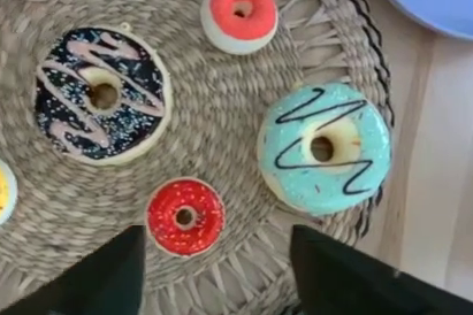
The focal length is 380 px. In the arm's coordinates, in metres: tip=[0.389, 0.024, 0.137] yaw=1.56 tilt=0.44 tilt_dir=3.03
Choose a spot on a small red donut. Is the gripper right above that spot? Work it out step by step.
Small red donut: at (185, 214)
Spot straight below the gripper: (198, 228)
Error right in the image ≈ -0.008 m
Error up in the image ≈ 0.008 m
Image right, in the arm's axes = (cos(yaw), sin(yaw)) = (cos(1.56), sin(1.56)) = (0.011, 1.000)
Image up, in the arm's axes = (-sin(yaw), cos(yaw)) = (-1.000, 0.011)
Move = error right × image right + error up × image up = -0.008 × (0.011, 1.000) + 0.008 × (-1.000, 0.011) = (-0.008, -0.008) m
Goal = tip + move = (0.389, 0.024) + (-0.008, -0.008) = (0.381, 0.016) m
Distance to move = √((-0.008)² + (-0.008)²) = 0.011 m
Lined up (within 0.02 m)? 0.011 < 0.02, so yes
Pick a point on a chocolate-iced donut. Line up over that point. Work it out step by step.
Chocolate-iced donut: at (104, 91)
Spot straight below the gripper: (198, 228)
Error right in the image ≈ -0.059 m
Error up in the image ≈ 0.083 m
Image right, in the arm's axes = (cos(yaw), sin(yaw)) = (cos(1.56), sin(1.56)) = (0.011, 1.000)
Image up, in the arm's axes = (-sin(yaw), cos(yaw)) = (-1.000, 0.011)
Move = error right × image right + error up × image up = -0.059 × (0.011, 1.000) + 0.083 × (-1.000, 0.011) = (-0.084, -0.058) m
Goal = tip + move = (0.389, 0.024) + (-0.084, -0.058) = (0.305, -0.034) m
Distance to move = √((-0.084)² + (-0.058)²) = 0.102 m
Lined up already (within 0.02 m)? 0.102 ≥ 0.02, so no
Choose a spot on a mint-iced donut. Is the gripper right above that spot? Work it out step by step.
Mint-iced donut: at (323, 136)
Spot straight below the gripper: (198, 228)
Error right in the image ≈ 0.082 m
Error up in the image ≈ 0.059 m
Image right, in the arm's axes = (cos(yaw), sin(yaw)) = (cos(1.56), sin(1.56)) = (0.011, 1.000)
Image up, in the arm's axes = (-sin(yaw), cos(yaw)) = (-1.000, 0.011)
Move = error right × image right + error up × image up = 0.082 × (0.011, 1.000) + 0.059 × (-1.000, 0.011) = (-0.058, 0.083) m
Goal = tip + move = (0.389, 0.024) + (-0.058, 0.083) = (0.331, 0.107) m
Distance to move = √((-0.058)² + 0.083²) = 0.101 m
Lined up (within 0.02 m)? 0.101 ≥ 0.02, so no
